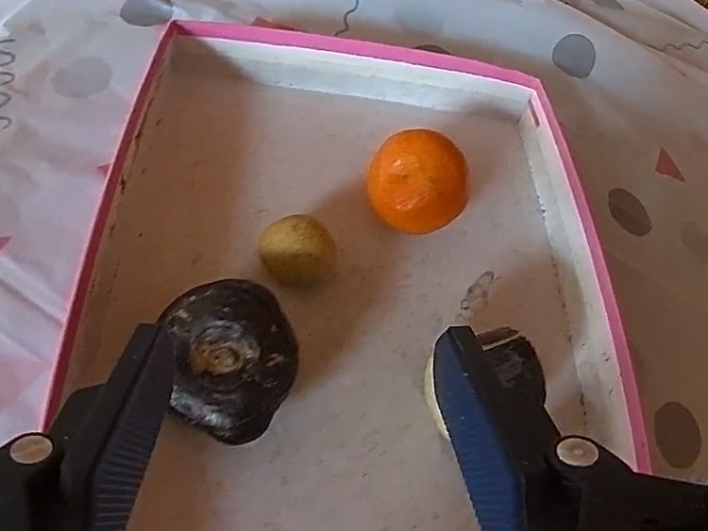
- In the picture, is the dark round fruit at (229, 333) further left or further right than the orange at (418, 171)?
- left
- With the gripper fingers opening to 20 millimeters, is the orange at (418, 171) too wide to fit between them? Write 1 for yes and 0 for no.
- 1
- Tell me whether the dark round fruit at (229, 333) needs to go down or up in the image to reach the orange at (418, 171).
- up
